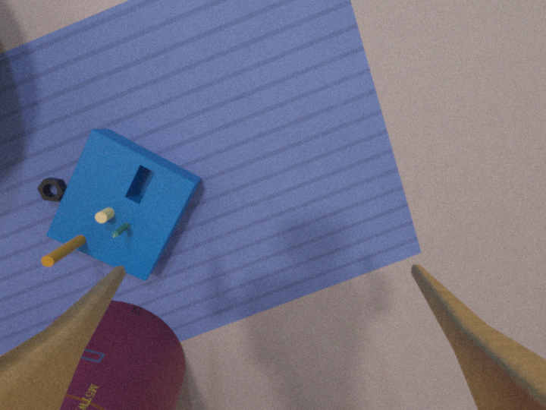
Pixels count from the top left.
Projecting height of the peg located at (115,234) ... 2 centimetres
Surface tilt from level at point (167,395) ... 89°
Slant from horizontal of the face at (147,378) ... 89°
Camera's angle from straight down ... 14°
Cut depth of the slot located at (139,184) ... 2 centimetres
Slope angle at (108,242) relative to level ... 0°
